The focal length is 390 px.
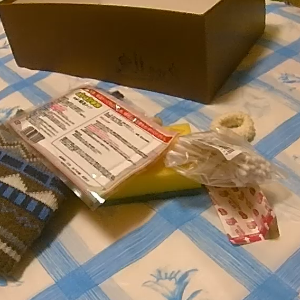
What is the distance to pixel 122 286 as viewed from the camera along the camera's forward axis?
0.304 meters

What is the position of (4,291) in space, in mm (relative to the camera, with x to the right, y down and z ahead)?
(-125, 120, 309)

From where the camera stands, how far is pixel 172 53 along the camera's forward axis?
0.452m

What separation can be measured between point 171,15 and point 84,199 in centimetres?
22.9

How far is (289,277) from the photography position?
0.290m

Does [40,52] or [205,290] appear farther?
[40,52]

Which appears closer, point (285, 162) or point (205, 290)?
point (205, 290)

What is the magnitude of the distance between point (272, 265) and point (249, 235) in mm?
37

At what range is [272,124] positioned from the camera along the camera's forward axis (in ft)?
1.435

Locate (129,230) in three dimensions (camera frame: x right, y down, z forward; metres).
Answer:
(-0.018, 0.071, 0.347)

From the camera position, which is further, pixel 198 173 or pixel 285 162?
pixel 285 162

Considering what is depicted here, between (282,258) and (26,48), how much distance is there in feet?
1.564

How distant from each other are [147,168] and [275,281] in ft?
0.490

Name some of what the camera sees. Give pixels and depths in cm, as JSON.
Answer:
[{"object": "sock", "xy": [0, 205], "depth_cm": 32.5}, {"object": "box", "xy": [132, 38], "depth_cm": 46.9}]

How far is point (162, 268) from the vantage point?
31.3cm

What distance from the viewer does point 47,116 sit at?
388mm

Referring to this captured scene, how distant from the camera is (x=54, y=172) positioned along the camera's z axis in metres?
0.334

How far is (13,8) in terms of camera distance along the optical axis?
21.12 inches
